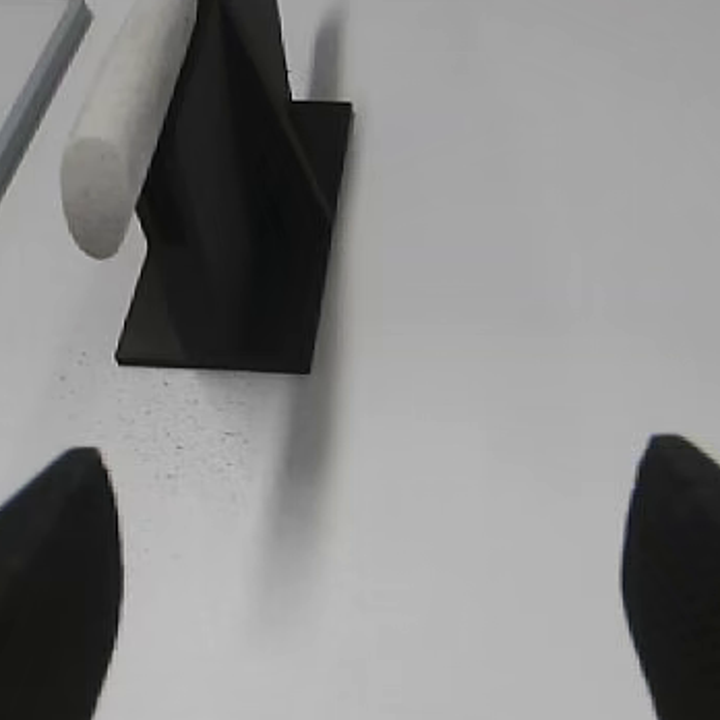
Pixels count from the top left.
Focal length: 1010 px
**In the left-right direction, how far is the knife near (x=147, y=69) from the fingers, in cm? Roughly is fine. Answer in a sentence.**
The left/right displacement of the knife near (x=147, y=69) relative to the tool tip is 6 cm left.

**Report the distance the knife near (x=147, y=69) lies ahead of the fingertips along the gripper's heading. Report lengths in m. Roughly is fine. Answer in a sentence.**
Along the gripper's pointing direction, the knife near (x=147, y=69) lies ahead of the fingertips by 0.19 m.

